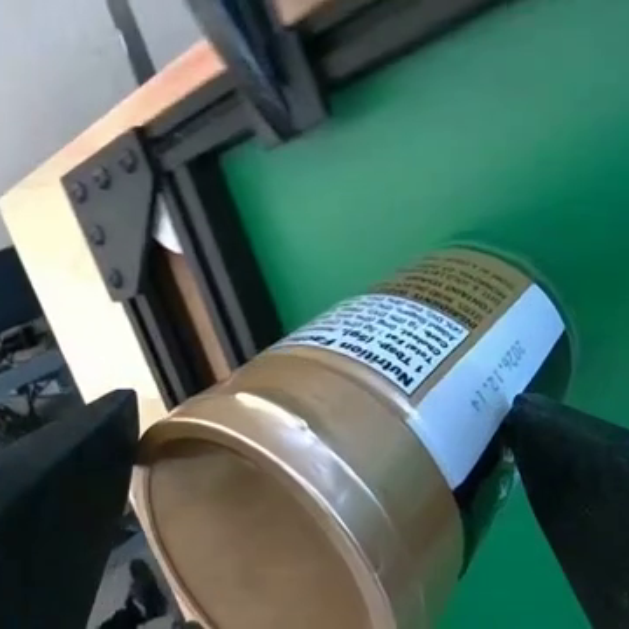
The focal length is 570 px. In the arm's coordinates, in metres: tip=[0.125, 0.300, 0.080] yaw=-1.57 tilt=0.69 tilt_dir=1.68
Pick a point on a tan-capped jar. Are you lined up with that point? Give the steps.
Tan-capped jar: pixel (352, 458)
Where the gripper would land if lowered straight down: (471, 296)
Offset right in the picture ≈ 0.017 m, ignoring height (the point only appears left of the landing spot because of the viewpoint)
Offset up in the picture ≈ 0.008 m, ignoring height (the point only appears below the landing spot because of the viewpoint)
Picture right, in the arm's axes = (cos(yaw), sin(yaw)) = (cos(-1.57), sin(-1.57)) = (0.001, -1.000)
Picture up, in the arm's axes = (-sin(yaw), cos(yaw)) = (1.000, 0.001)
Move = offset right × picture right + offset up × picture up = 0.017 × (0.001, -1.000) + 0.008 × (1.000, 0.001) = (0.008, -0.017) m
New position = tip + move = (0.125, 0.300) + (0.008, -0.017) = (0.133, 0.283) m
Length of the move = √(0.008² + (-0.017)²) = 0.019 m
Lined up (within 0.02 m)? 0.019 < 0.02, so yes
